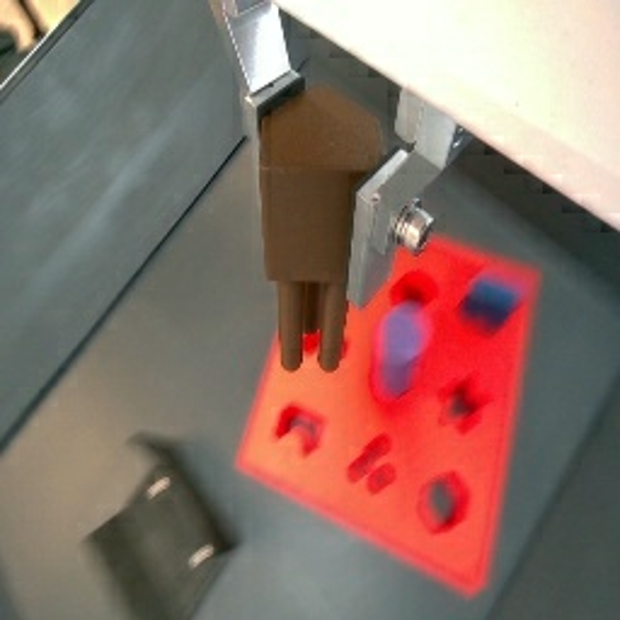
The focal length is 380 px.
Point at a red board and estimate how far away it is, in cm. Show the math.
Position in the image: (422, 475)
Opposite edges: (268, 357), (511, 433)
Size in the image = sqrt((511 - 268)**2 + (433 - 357)**2) = 255 px
Actual size ~ 23.5 cm
Depth = focal length * actual size / size in the image = 380 * 23.5 / 255 = 35.0 cm
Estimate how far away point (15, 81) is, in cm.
43.2
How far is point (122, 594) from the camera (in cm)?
37.5
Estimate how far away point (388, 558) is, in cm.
37.2
